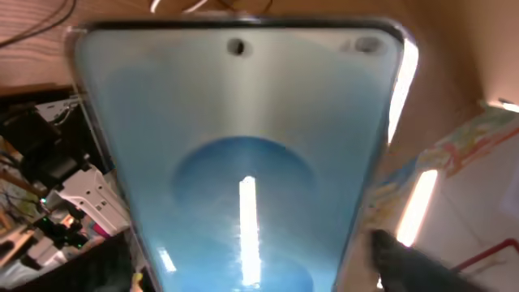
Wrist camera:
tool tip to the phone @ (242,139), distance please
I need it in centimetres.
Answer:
4.1
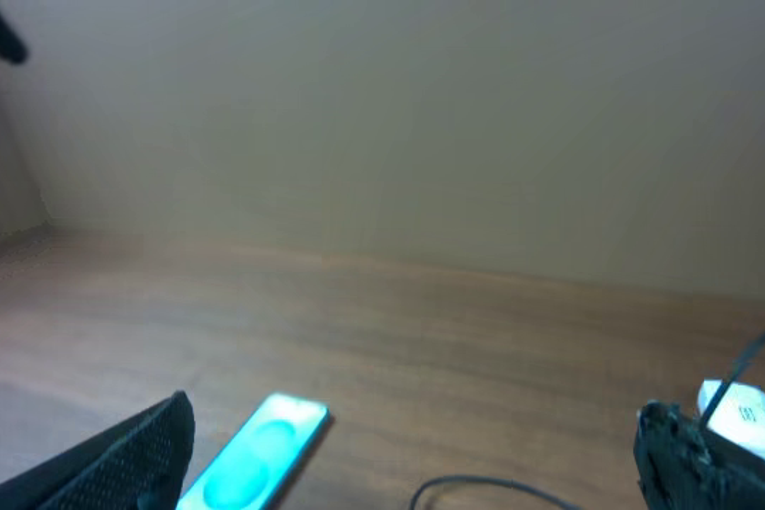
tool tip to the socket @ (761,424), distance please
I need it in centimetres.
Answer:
36.0
